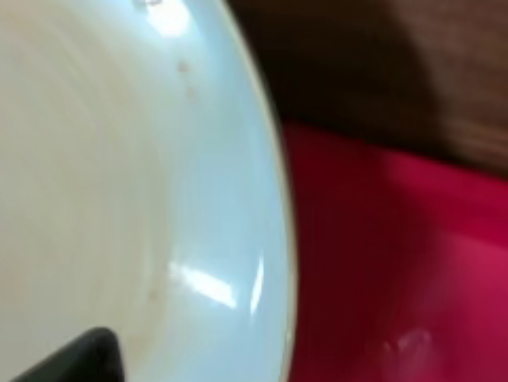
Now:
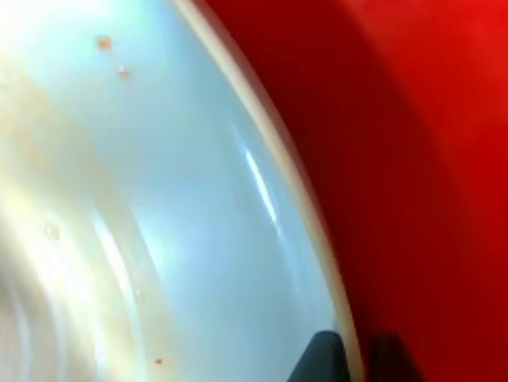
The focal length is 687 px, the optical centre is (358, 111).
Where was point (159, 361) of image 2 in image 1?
out of view
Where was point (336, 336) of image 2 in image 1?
on the gripper
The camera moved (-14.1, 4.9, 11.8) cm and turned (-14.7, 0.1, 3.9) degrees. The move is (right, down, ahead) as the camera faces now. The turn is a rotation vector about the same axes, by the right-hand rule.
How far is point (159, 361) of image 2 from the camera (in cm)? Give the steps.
Match in image 1: out of view, so can't triangulate
Depth ≈ 10.7 cm
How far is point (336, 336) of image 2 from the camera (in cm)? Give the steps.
Match in image 1: it moves with the camera, so can't triangulate
Depth ≈ 8.9 cm
